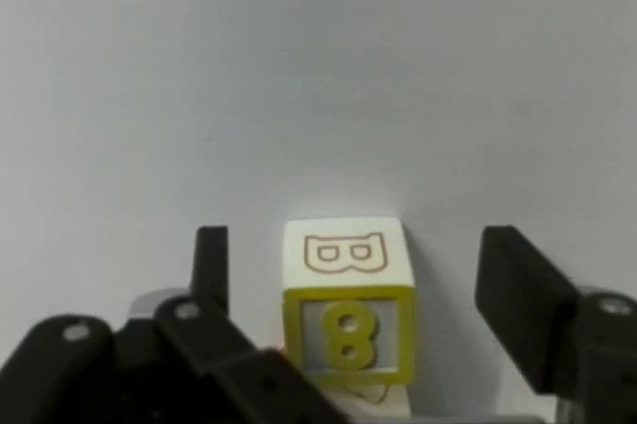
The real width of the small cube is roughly 2.9cm.
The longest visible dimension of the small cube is 4.1cm.
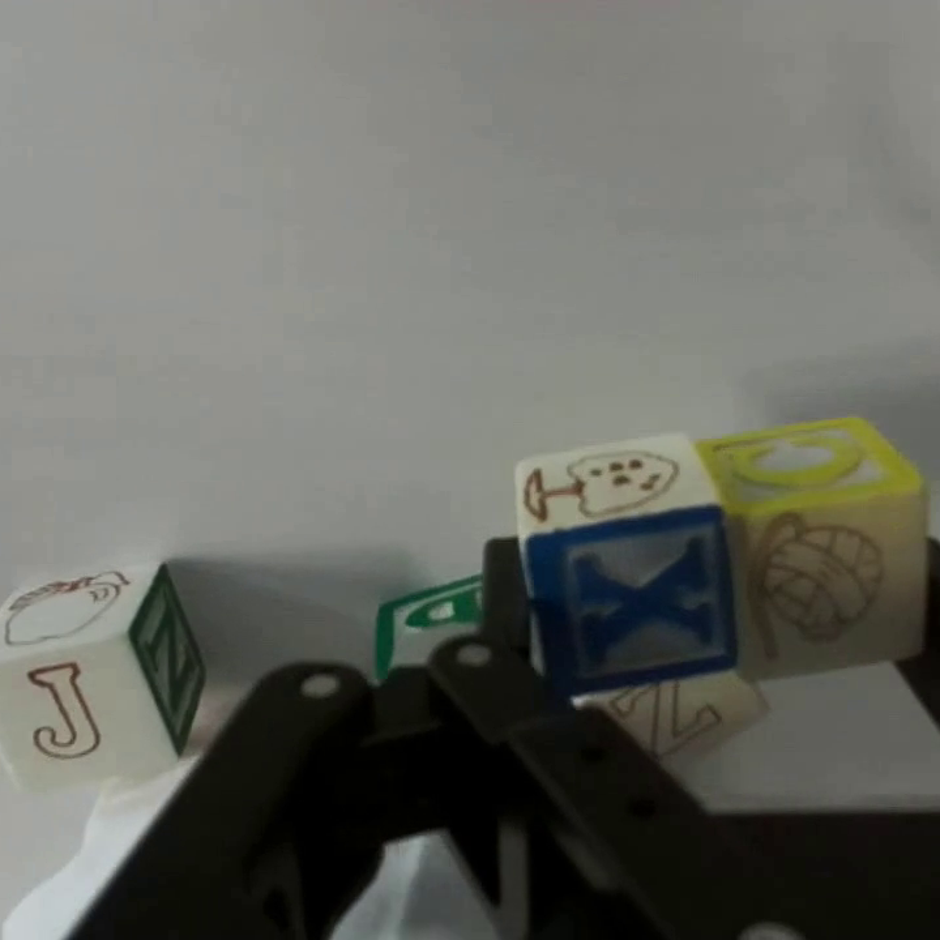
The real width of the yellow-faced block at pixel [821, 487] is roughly 2.9cm.
